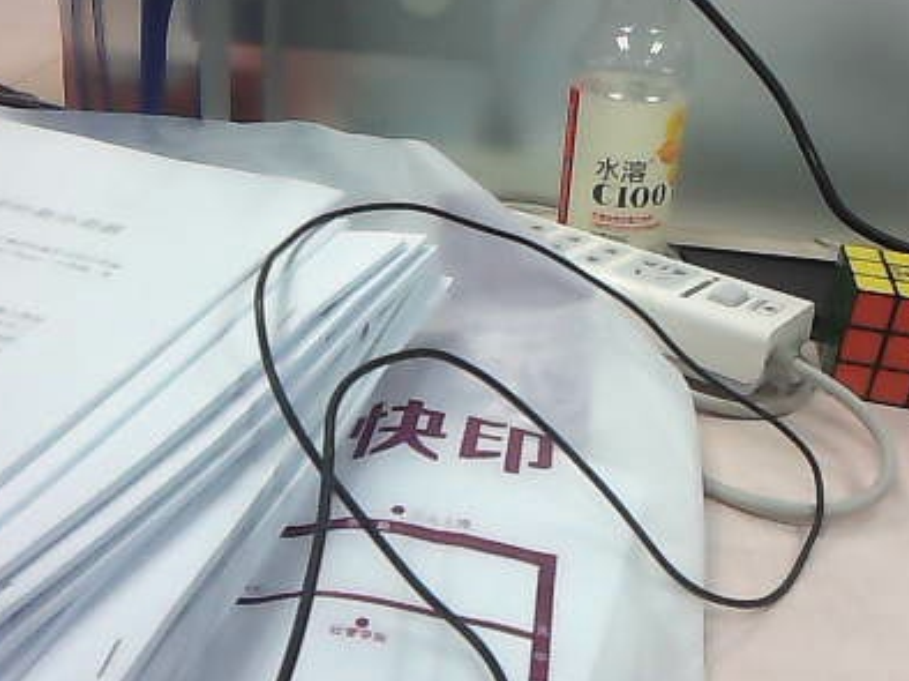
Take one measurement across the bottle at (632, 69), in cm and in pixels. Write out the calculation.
Physical span ≈ 5.6 cm
Edges: (581, 62), (686, 77)
Span in pixels = sqrt((686 - 581)^2 + (77 - 62)^2) = 106 px
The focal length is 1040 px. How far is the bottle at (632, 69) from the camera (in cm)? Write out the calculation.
Depth = focal length * physical span / span in pixels = 1040 * 5.6 / 106 = 54.9 cm
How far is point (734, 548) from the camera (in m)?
0.392
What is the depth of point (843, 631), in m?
0.360
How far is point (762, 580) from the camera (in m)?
0.377
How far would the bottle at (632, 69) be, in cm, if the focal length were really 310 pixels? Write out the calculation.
Depth = focal length * physical span / span in pixels = 310 * 5.6 / 106 = 16.4 cm
